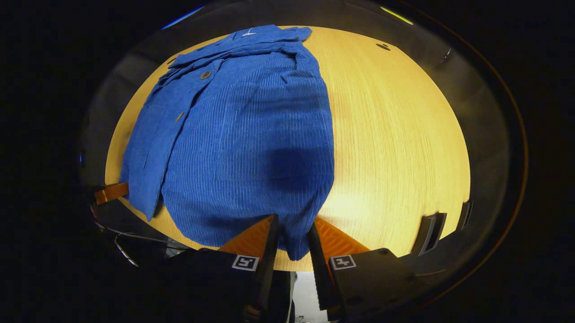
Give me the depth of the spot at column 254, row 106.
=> I'd estimate 16.1 cm.
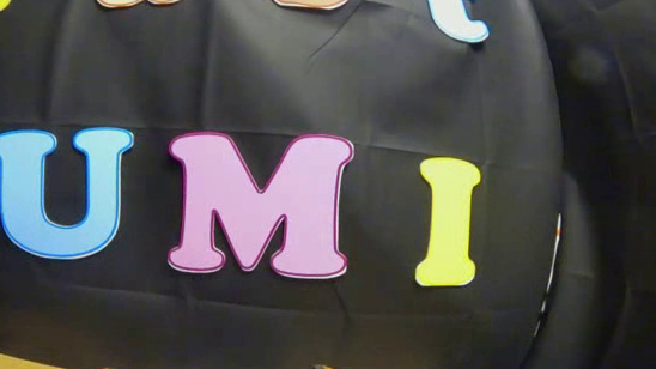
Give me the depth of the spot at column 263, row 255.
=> I'd estimate 74.7 cm.
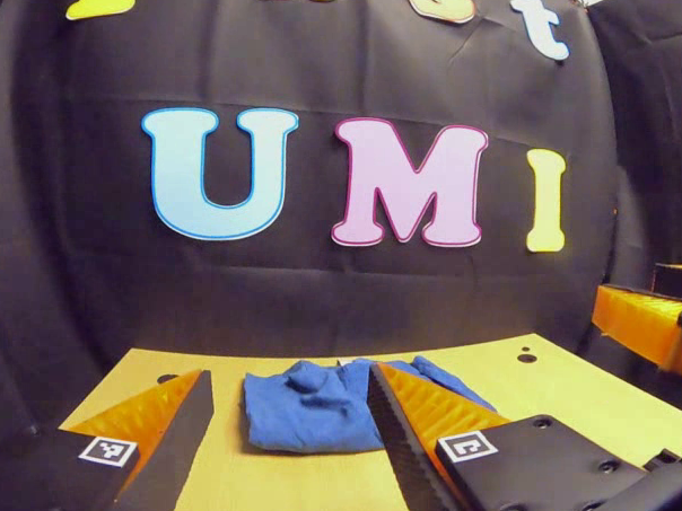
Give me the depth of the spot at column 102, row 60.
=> I'd estimate 61.9 cm.
